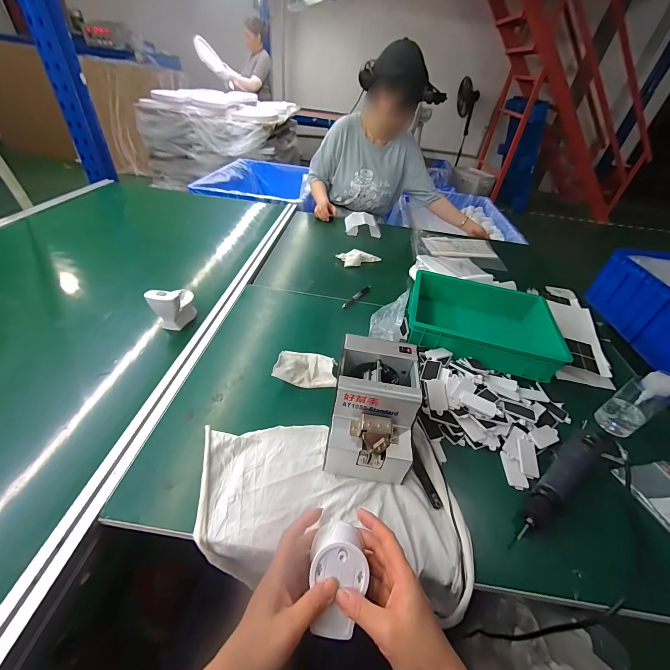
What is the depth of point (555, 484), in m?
0.481
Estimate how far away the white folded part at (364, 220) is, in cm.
120.5
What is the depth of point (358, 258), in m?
0.985
